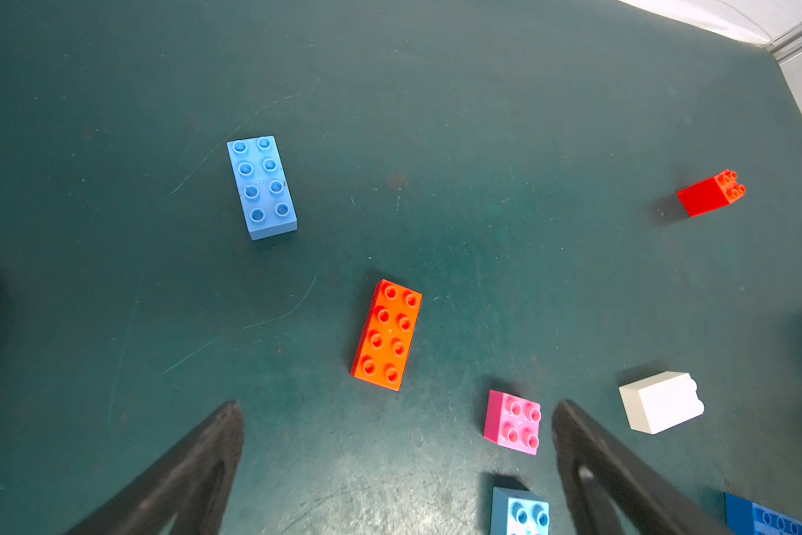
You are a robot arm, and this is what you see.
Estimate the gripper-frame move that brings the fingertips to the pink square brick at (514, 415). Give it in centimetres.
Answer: right 8.1, down 10.7, forward 8.3
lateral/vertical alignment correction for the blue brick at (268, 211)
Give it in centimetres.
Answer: left 8.7, up 1.3
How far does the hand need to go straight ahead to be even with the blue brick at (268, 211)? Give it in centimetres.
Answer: 13.7
